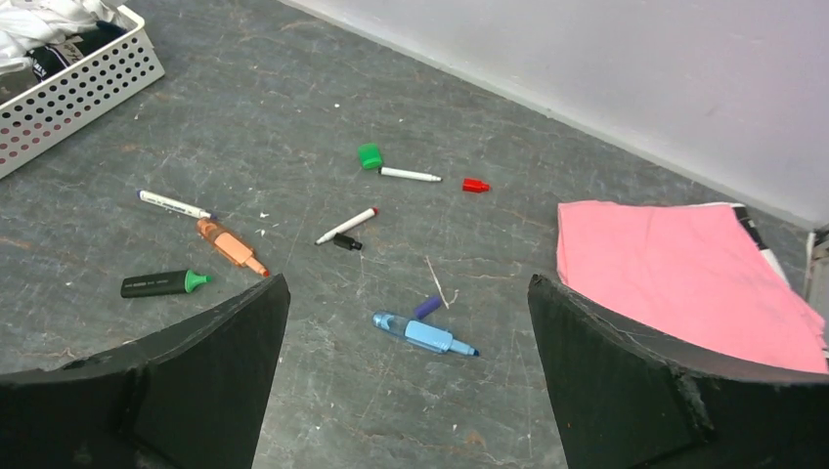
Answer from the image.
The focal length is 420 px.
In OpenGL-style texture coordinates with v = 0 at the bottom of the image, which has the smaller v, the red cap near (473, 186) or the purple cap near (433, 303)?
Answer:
the purple cap
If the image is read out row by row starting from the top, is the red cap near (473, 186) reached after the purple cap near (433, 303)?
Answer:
no
